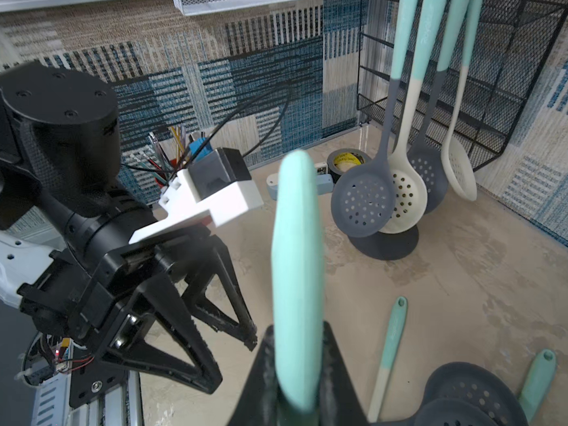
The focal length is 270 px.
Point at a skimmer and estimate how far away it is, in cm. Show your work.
Position in the image: (297, 243)
Edges: (272, 292), (323, 292)
Apparent span = 323 - 272 = 51 px
Actual span: about 1.3 cm
Depth = focal length * actual span / apparent span = 270 * 1.3 / 51 = 6.9 cm
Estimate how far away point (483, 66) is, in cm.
54.9
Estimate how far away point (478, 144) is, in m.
0.588
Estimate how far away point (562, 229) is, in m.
0.518
